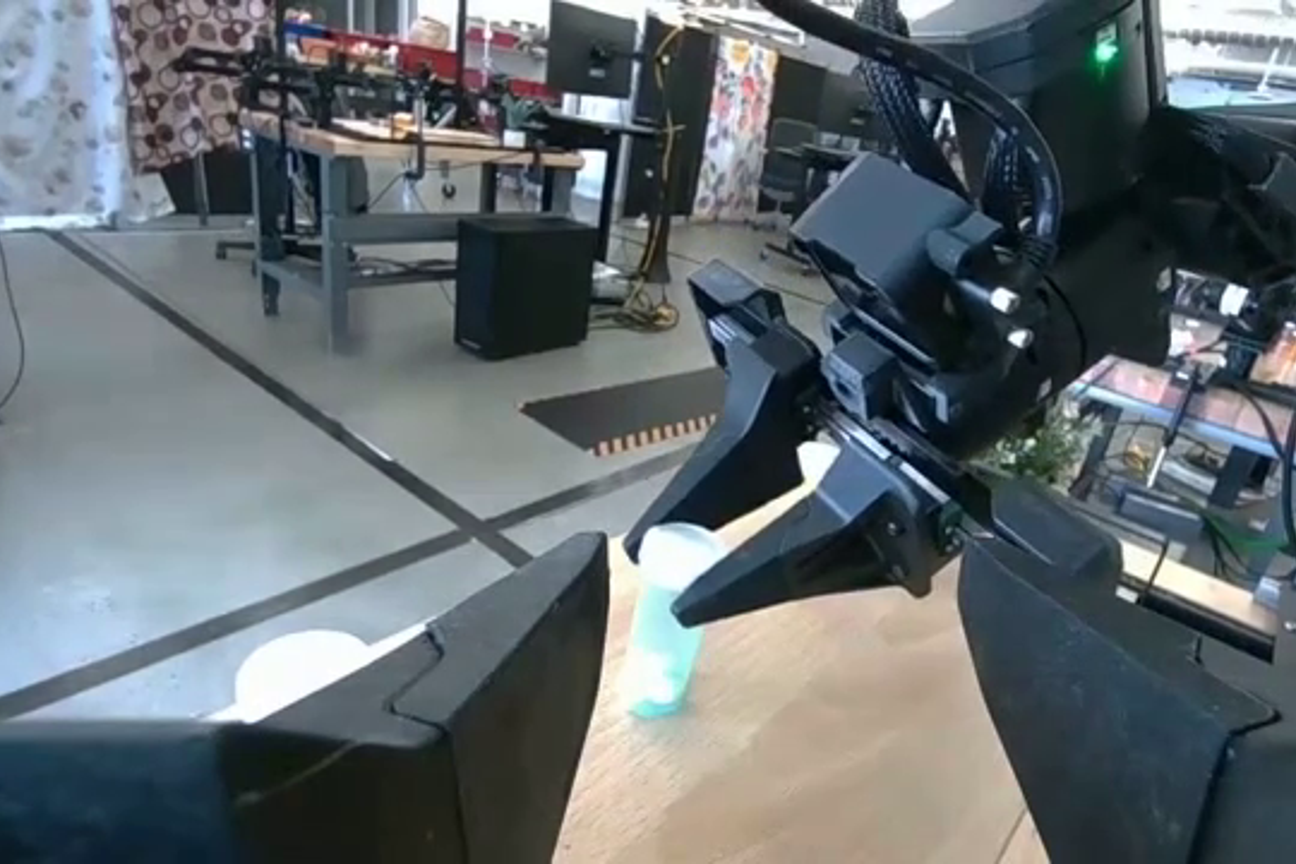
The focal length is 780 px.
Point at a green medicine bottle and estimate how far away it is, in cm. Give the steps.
Pixel: (658, 630)
Endpoints: (638, 717), (690, 524)
Span in the image = √((690 − 638)² + (717 − 524)²) = 200 px
True span ≈ 6.7 cm
Distance = focal length × true span ÷ span in the image = 780 × 6.7 ÷ 200 = 26.1 cm
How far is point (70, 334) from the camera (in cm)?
281.8
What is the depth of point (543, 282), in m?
3.372
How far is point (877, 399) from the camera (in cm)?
25.4
